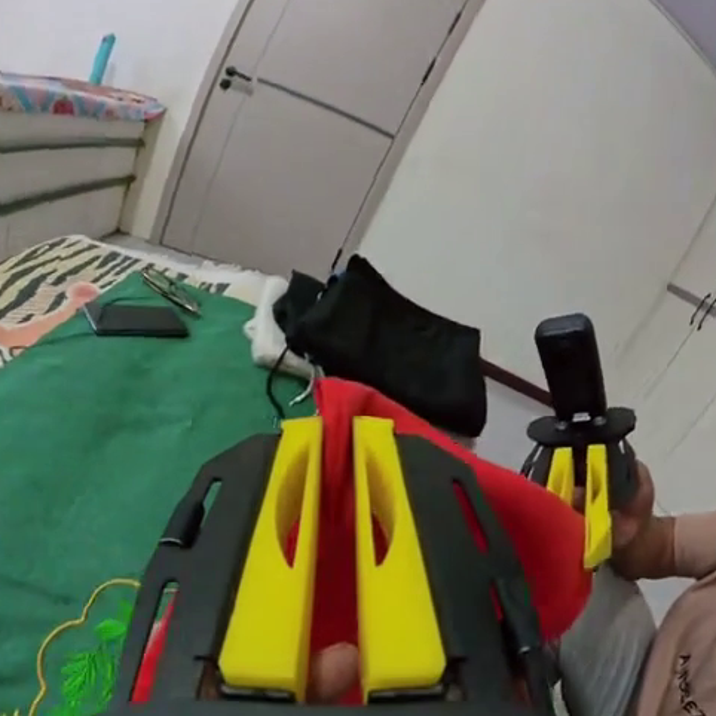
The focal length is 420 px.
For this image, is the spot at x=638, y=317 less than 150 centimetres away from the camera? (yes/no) No
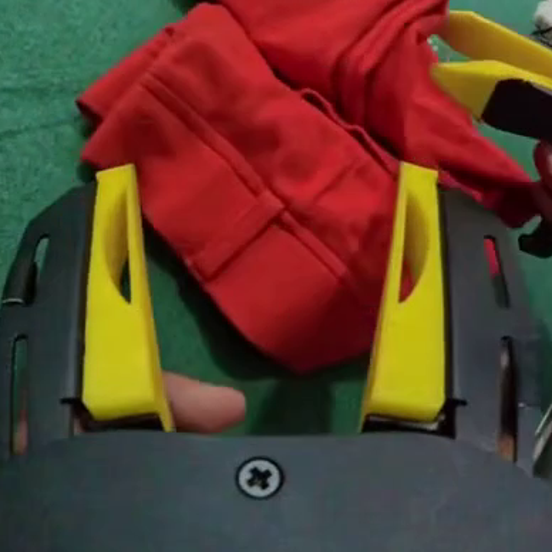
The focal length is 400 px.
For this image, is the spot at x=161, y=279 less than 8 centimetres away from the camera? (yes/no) No
